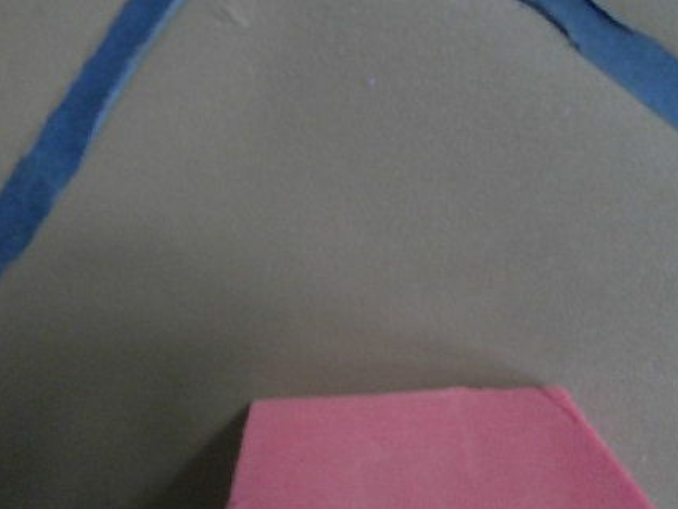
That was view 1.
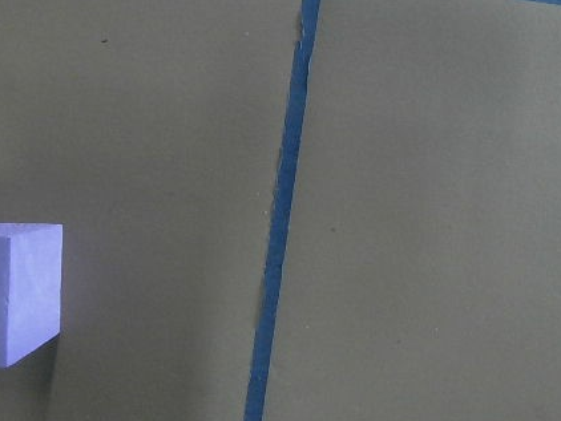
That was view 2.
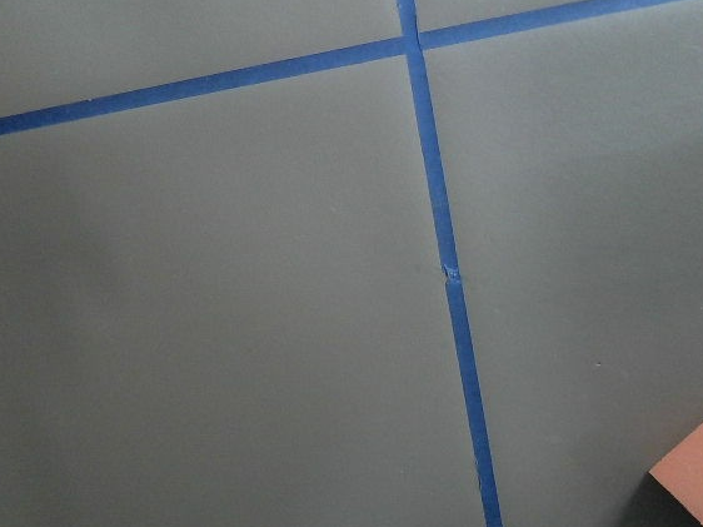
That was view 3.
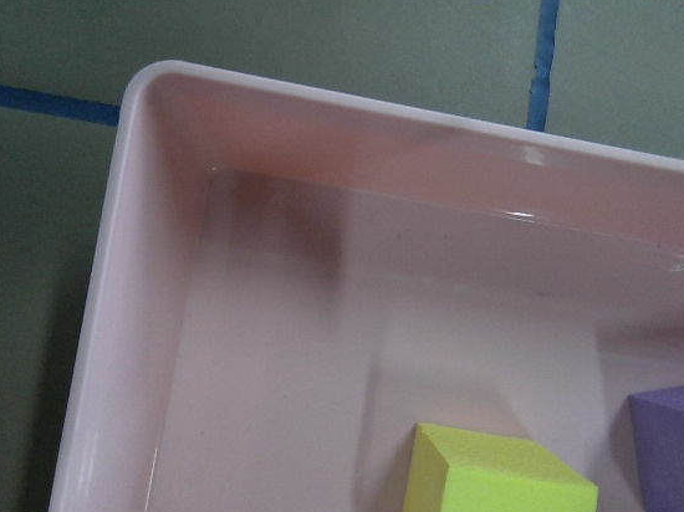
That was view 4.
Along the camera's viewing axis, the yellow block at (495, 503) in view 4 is 22.1 cm out.
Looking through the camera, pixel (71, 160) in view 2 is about 34.1 cm away.
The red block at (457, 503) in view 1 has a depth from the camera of 11.2 cm.
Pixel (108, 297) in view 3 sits 35.1 cm from the camera.
